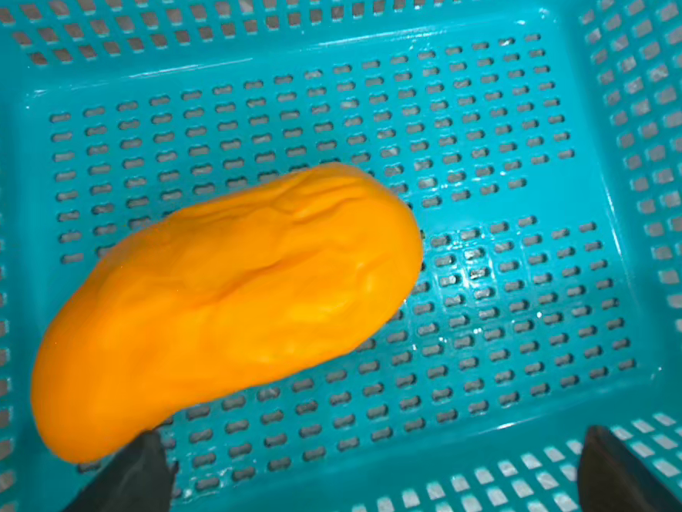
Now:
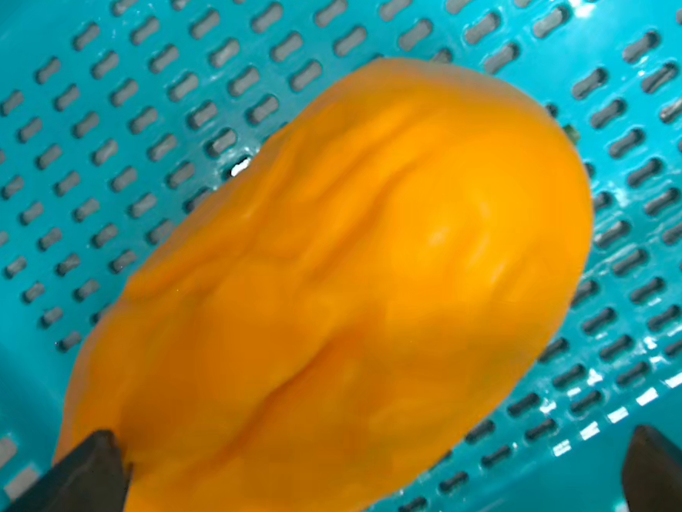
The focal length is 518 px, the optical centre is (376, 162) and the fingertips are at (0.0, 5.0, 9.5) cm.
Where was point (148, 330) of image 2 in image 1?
[191, 228]
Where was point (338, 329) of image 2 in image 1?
[297, 250]
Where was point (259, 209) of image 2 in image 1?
[281, 192]
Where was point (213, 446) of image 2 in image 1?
[201, 292]
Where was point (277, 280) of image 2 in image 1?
[279, 219]
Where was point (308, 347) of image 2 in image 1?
[281, 252]
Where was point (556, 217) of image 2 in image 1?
[401, 250]
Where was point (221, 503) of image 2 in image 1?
[178, 340]
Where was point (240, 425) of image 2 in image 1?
[225, 283]
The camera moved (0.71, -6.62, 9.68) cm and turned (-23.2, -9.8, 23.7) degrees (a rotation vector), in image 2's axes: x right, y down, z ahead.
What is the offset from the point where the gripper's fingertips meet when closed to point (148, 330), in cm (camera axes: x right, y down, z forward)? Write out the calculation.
Match in image 1: (191, 228)
Lens distortion: small
With the camera's turn undone = (191, 228) rotated by (23.2, 9.8, -23.7) degrees = (282, 71)
Disparity in y = 71 − 330 = -259 px
Pixels from centre = 71 − 162 = -91 px
Depth = (focal length × move down − pixels from centre × move ahead) / disparity = (518 × (-6.62) − (-91) × 9.68) / (-259) = (-3429.16 − (-880.88)) / (-259) = -2548.28 / (-259) = 9.8 cm
Right of the camera ≈ -4.3 cm
Down from the camera ≈ 3.0 cm
Offset = (right, down, depth) − fingertips = (-4.3, 3.0, 9.8) − (0.0, 5.0, 9.5) = (-4.3, -2.0, 0.3) cm
If I closed now, would that point be between the fingertips? maybe
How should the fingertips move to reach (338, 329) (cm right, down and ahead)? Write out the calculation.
Match in image 1: (297, 250)
Lens distortion: small
With the camera's turn undone = (297, 250) rotated by (23.2, 9.8, -23.7) degrees = (383, 49)
Disparity in y = 49 − 329 = -280 px
Pixels from centre = 49 − 162 = -113 px
Depth = (focal length × move down − pixels from centre × move ahead) / disparity = (518 × (-6.62) − (-113) × 9.68) / (-280) = (-3429.16 − (-1093.84)) / (-280) = -2335.32 / (-280) = 8.3 cm
Right of the camera ≈ -0.6 cm
Down from the camera ≈ 2.5 cm
Offset = (right, down, depth) − fingertips = (-0.6, 2.5, 8.3) − (0.0, 5.0, 9.5) = (-0.6, -2.5, -1.2) cm
If I closed now, would that point be between the fingertips? no
